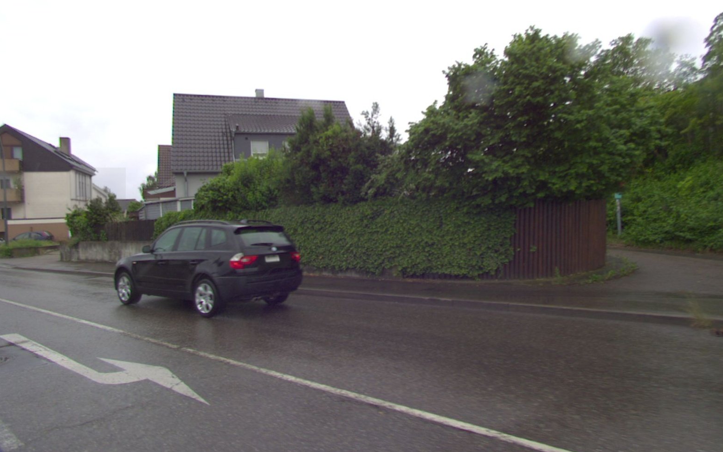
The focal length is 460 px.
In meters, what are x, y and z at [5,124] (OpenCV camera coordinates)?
(-32.91, -9.09, 42.32)

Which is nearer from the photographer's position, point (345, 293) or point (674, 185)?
point (345, 293)

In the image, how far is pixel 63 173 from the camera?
43.6 meters

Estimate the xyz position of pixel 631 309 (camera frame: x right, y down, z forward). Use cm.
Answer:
(407, 122, 704)

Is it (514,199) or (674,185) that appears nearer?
(514,199)

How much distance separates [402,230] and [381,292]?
1551 millimetres

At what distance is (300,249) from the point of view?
756 cm

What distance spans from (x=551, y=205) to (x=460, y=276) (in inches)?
98.4

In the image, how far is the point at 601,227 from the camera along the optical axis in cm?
1090

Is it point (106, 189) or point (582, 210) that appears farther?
point (106, 189)

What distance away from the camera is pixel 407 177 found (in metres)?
11.0

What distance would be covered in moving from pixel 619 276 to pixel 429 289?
4.10m

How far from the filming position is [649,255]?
42.2ft

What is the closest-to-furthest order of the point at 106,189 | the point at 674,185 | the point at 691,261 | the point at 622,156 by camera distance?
the point at 622,156
the point at 691,261
the point at 674,185
the point at 106,189

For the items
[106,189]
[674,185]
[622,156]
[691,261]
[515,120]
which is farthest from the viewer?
[106,189]

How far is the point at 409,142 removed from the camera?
1054 centimetres

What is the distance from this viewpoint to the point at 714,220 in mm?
13148

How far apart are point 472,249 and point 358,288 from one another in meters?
3.05

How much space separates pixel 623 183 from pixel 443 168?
12.7ft

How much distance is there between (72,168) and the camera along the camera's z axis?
43944mm

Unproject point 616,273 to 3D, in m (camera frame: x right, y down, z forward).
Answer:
(5.55, 1.00, 10.16)

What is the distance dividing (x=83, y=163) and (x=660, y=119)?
6030cm

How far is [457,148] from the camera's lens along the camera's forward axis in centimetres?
1077
